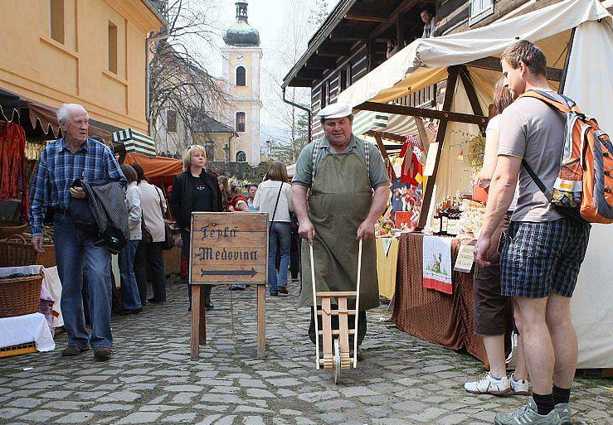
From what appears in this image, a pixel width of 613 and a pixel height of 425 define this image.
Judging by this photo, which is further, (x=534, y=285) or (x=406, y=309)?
(x=406, y=309)

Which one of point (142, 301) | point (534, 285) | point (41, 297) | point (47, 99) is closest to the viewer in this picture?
point (534, 285)

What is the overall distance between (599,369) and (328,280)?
202cm

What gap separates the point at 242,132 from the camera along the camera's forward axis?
75156mm

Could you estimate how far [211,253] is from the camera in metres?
4.96

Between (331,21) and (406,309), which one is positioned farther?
(331,21)

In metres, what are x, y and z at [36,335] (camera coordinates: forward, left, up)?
(5.28, 2.29, -1.05)

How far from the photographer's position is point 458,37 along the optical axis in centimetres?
497

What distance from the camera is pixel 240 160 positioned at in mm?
73695

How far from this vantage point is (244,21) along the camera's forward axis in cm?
8013

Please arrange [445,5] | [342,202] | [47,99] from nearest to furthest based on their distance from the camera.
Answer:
1. [342,202]
2. [445,5]
3. [47,99]

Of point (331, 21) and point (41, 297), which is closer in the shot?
point (41, 297)

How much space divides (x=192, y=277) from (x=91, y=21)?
35.7 feet

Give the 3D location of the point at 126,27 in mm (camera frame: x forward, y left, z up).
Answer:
(16361, 4733, 4863)

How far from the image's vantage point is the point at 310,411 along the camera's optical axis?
11.9ft

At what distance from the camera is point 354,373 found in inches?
177

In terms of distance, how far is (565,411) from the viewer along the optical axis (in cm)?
335

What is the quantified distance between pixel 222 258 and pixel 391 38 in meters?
9.00

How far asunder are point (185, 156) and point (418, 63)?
11.1 ft

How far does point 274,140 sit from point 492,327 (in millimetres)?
49060

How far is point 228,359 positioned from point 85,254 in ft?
4.64

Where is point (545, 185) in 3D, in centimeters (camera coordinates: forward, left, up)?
(318, -123, 14)

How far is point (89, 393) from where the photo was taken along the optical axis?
3.95m
